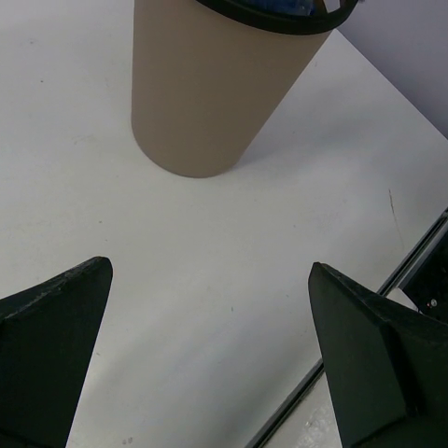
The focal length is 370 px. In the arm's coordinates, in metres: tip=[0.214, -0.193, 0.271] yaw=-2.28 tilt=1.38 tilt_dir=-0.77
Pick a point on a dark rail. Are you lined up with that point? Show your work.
Dark rail: pixel (410, 271)
Spot straight below the gripper: (141, 359)
Offset right in the picture ~ 0.353 m
Offset up in the picture ~ 0.131 m
Picture right, in the arm's axes = (cos(yaw), sin(yaw)) = (cos(-2.28), sin(-2.28)) = (-0.651, -0.759)
Picture up, in the arm's axes = (-sin(yaw), cos(yaw)) = (0.759, -0.651)
Move = offset right * picture right + offset up * picture up = 0.353 * (-0.651, -0.759) + 0.131 * (0.759, -0.651) = (-0.130, -0.353) m
New position = tip + move = (0.214, -0.193) + (-0.130, -0.353) = (0.084, -0.546) m
Length of the move = sqrt((-0.130)**2 + (-0.353)**2) = 0.376 m
Lined up (within 0.02 m)? 0.376 >= 0.02, so no
